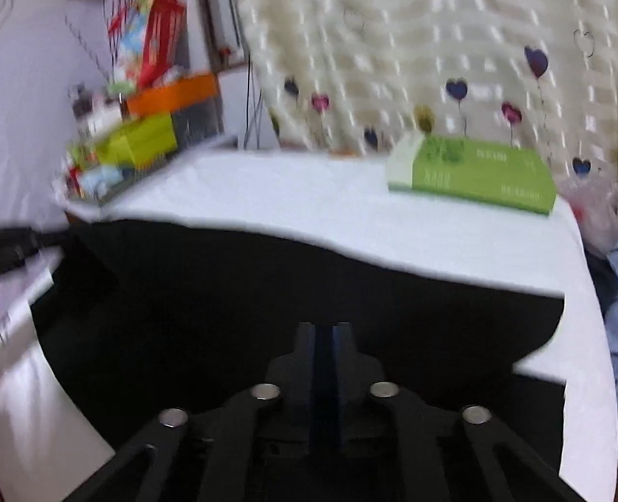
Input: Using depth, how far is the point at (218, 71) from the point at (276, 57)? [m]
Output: approx 0.341 m
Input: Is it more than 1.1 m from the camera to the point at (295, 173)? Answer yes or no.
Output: No
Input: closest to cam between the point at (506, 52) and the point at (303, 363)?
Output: The point at (303, 363) is in front.
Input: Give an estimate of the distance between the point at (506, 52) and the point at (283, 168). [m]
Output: They're about 0.472 m apart.
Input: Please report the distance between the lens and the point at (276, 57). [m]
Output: Maybe 0.516 m.
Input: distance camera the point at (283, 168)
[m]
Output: About 0.514 m from the camera.
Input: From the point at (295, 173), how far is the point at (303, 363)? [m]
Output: Just about 0.436 m.
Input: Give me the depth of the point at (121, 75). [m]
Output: Roughly 0.622 m.
